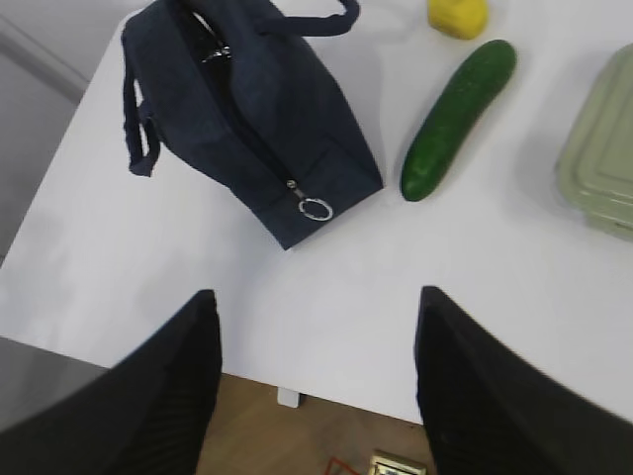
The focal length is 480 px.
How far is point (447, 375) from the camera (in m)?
0.096
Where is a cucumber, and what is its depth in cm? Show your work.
Pixel: (485, 73)
Edge pixels: (403, 193), (505, 41)
Size in the image = √((505 - 403)² + (193 - 41)²) = 183 px
Actual size ≈ 16.4 cm
Depth = focal length · actual size / size in the image = 480 · 16.4 / 183 = 43.0 cm
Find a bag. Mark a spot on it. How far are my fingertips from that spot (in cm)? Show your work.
Where the fingertips would meet: at (314, 321), depth ≈ 12.1 cm
Bag: at (242, 101), depth ≈ 35.7 cm
Ahead = object depth - fingertip depth = 35.7 - 12.1 = 23.6 cm
Right of the fingertips ≈ -5.5 cm
Down from the fingertips ≈ -11.3 cm
Straight-line distance = √(ahead² + right² + down²) = √(23.6² + (-5.5)² + (-11.3)²) = 26.7 cm
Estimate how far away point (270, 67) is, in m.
0.356
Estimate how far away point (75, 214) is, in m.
0.720
